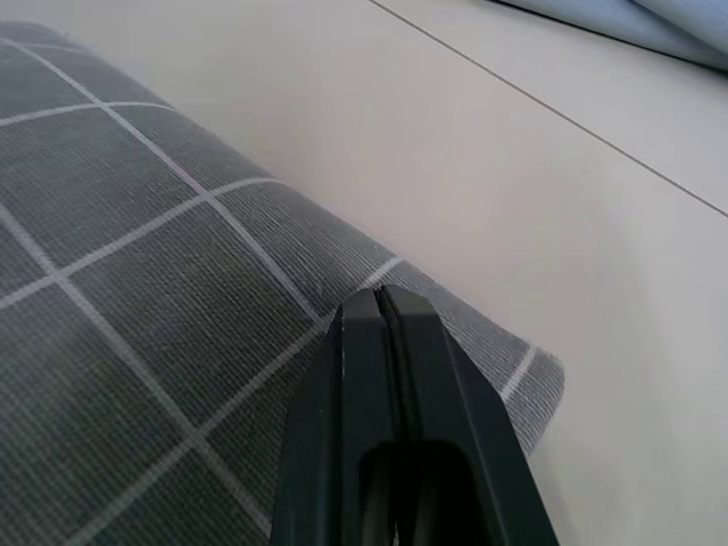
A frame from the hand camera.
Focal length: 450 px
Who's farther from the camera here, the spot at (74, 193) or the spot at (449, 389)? spot at (74, 193)
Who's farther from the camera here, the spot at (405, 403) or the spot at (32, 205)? spot at (32, 205)
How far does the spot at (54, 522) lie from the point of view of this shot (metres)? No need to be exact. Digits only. 0.07
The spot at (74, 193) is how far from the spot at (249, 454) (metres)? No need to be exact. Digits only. 0.07
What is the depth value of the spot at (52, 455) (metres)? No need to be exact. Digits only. 0.07
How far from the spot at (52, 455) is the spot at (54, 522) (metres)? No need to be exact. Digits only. 0.01
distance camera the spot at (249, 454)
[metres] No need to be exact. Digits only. 0.08
